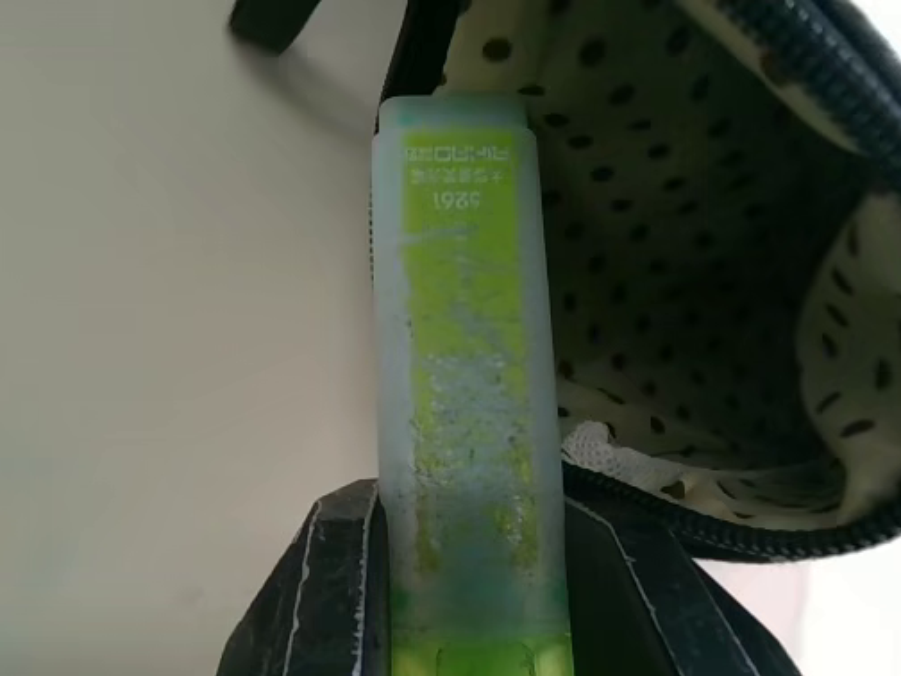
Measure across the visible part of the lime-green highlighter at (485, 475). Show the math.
True size ≈ 2.2 cm
Edge pixels: (380, 480), (561, 473)
Apparent size = √((561 − 380)² + (480 − 473)²) = 181 px
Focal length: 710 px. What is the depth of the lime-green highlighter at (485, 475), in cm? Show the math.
Distance from the camera = focal length × true size ÷ apparent size = 710 × 2.2 ÷ 181 = 8.6 cm
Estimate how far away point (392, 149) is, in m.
0.09
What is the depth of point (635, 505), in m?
0.08
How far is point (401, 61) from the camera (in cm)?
9.6
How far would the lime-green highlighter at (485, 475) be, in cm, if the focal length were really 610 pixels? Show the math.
Distance from the camera = focal length × true size ÷ apparent size = 610 × 2.2 ÷ 181 = 7.4 cm
